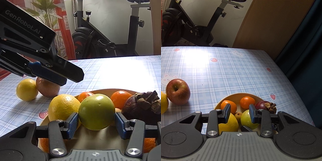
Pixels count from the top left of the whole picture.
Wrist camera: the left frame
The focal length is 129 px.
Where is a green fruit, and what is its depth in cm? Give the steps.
Pixel: (97, 112)
Edge pixels: (78, 113), (115, 110)
Span in pixels = sqrt((115 - 78)**2 + (113 - 110)**2) = 37 px
Physical span ~ 3.9 cm
Distance from the camera = focal length * physical span / span in pixels = 129 * 3.9 / 37 = 13.6 cm
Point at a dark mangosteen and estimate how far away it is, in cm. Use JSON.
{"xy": [143, 109], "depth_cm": 13.8}
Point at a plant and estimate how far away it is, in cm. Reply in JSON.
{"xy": [43, 0], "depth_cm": 87.5}
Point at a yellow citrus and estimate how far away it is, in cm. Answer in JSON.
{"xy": [64, 107], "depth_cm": 17.7}
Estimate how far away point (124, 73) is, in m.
0.346
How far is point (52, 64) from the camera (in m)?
0.120
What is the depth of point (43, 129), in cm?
8.5
